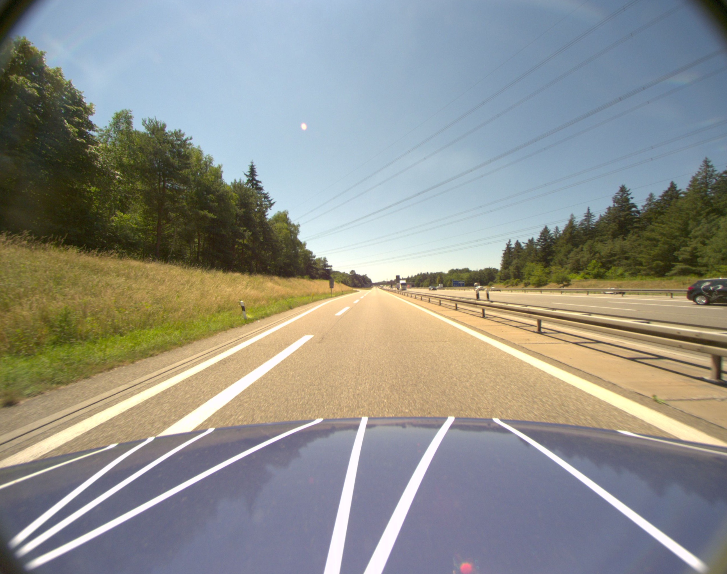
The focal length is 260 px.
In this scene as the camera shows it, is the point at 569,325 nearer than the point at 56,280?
Yes

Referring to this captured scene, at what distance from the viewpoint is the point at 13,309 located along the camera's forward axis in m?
5.82

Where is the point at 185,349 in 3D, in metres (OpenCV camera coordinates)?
(-5.02, 1.68, 7.13)

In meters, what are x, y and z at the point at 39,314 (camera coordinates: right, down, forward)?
(-7.95, 0.60, 6.24)

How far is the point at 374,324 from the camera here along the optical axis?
10.9 metres

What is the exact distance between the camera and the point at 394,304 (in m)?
22.6

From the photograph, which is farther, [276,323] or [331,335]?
[276,323]

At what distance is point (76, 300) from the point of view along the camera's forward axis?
7.16m

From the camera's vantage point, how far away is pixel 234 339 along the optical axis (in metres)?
8.60

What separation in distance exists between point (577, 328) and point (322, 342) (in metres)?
6.55

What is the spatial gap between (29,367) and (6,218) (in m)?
19.0

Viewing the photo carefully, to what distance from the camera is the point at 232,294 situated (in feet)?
55.3

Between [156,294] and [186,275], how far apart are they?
541cm

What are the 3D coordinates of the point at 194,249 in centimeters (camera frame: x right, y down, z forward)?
(-2000, -478, 2991)

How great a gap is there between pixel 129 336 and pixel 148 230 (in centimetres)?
2310

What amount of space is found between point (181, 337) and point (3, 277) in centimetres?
463

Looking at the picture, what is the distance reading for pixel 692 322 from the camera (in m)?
9.45

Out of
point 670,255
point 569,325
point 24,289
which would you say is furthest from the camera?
point 670,255

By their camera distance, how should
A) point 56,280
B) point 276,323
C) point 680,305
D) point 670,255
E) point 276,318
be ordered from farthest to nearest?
point 670,255 → point 680,305 → point 276,318 → point 276,323 → point 56,280

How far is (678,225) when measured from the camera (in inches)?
2476

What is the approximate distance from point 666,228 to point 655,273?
466 inches

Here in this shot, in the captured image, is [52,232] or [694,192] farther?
[694,192]

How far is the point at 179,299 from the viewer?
1156 cm
